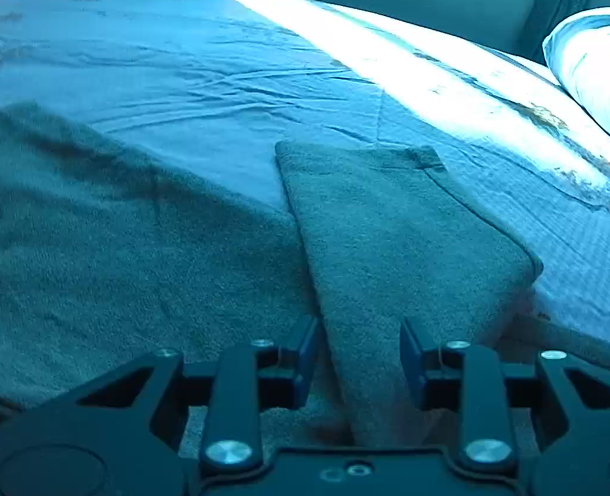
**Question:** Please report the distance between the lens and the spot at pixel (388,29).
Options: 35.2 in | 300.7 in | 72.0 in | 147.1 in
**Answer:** 35.2 in

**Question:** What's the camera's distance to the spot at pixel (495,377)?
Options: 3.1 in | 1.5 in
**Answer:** 3.1 in

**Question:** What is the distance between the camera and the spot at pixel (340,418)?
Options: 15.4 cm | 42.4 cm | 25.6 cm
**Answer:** 15.4 cm

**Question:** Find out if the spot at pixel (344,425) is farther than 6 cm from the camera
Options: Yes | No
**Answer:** Yes

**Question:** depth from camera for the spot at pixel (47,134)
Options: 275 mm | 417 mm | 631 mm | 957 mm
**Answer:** 275 mm

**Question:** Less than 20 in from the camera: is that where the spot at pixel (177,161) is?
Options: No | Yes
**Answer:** Yes

